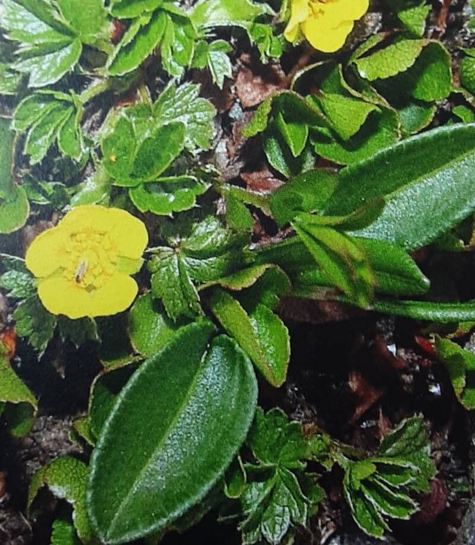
(1) How wide does the green leaf at column 193, row 261 measure? Measure in cm. Just the number.
Solution: 1.0
(2) From this photo, how wide is the yellow flower at column 88, row 261? Measure in cm. Just the number.
Solution: 1.3
(3) Before I do anything, I need to know how wide the large oval leaf at column 171, row 434 is. Measure in cm. Just the number.
Solution: 1.3
(4) How much does the large oval leaf at column 171, row 434 measure along its longest side? Measure in cm. Just the number.
Solution: 2.4
(5) Distance of the green leaf at column 193, row 261 from the lens? Measure in cm. Just the number.
Solution: 12.8
